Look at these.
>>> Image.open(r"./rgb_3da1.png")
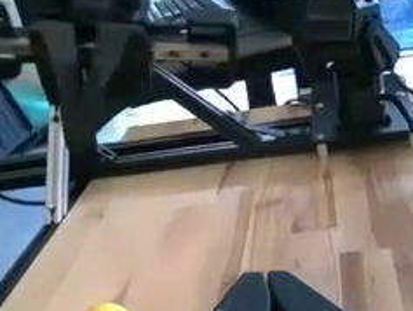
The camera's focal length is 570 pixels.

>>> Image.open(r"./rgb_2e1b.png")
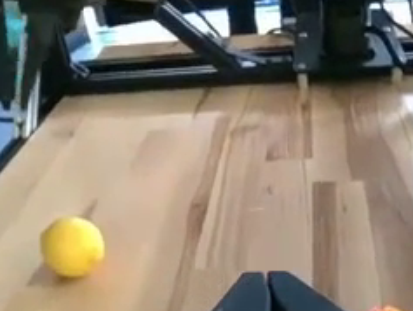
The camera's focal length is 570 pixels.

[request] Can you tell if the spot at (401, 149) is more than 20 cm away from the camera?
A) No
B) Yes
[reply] B
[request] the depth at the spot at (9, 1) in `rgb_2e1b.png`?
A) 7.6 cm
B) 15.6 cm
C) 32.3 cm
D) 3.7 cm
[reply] C
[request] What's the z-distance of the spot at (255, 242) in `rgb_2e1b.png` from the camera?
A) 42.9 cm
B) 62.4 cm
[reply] A
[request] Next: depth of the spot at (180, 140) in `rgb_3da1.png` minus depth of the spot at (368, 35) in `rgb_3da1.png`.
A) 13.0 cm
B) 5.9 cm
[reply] A
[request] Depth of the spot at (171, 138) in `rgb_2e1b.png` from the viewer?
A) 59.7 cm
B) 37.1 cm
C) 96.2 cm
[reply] A
